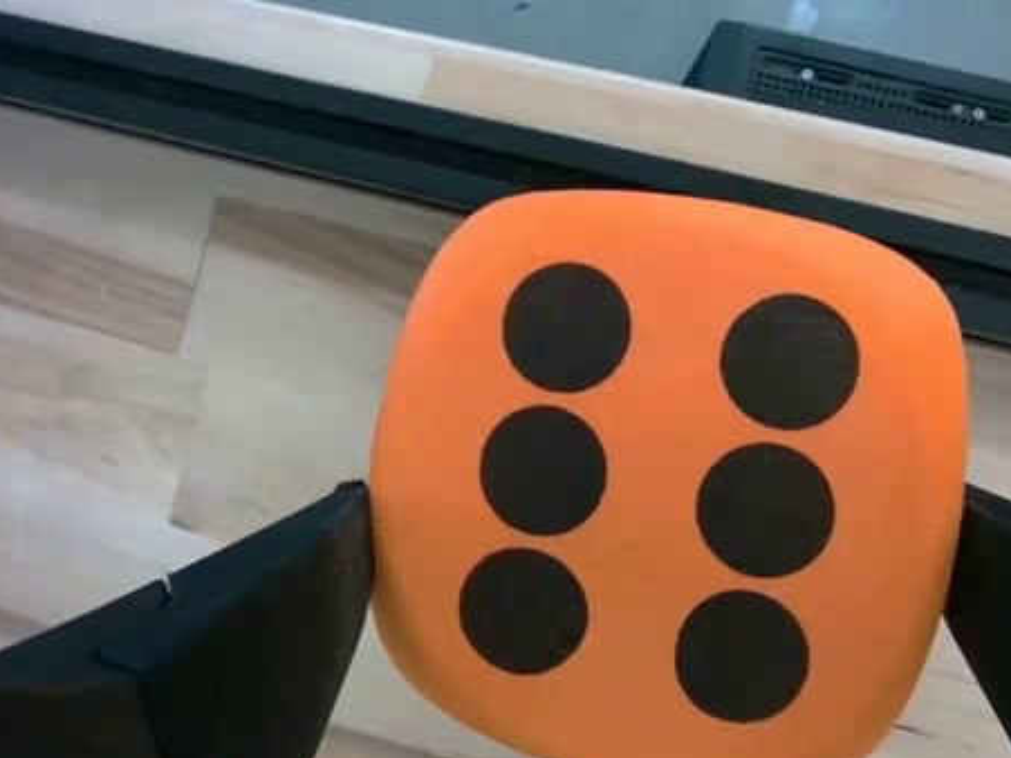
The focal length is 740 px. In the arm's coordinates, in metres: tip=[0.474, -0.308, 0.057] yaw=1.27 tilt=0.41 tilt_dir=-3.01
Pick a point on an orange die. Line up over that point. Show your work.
Orange die: pixel (671, 440)
Spot straight below the gripper: (666, 528)
Gap right in the image ≈ 0.002 m
Gap up in the image ≈ 0.013 m
Image right, in the arm's axes = (cos(yaw), sin(yaw)) = (cos(1.27), sin(1.27)) = (0.296, 0.955)
Image up, in the arm's axes = (-sin(yaw), cos(yaw)) = (-0.955, 0.296)
Move = gap right * image right + gap up * image up = 0.002 * (0.296, 0.955) + 0.013 * (-0.955, 0.296) = (-0.012, 0.006) m
Goal = tip + move = (0.474, -0.308) + (-0.012, 0.006) = (0.462, -0.302) m
Length of the move = sqrt((-0.012)^2 + 0.006^2) = 0.013 m
Lined up before the move (within 0.02 m)? 0.013 < 0.02, so yes
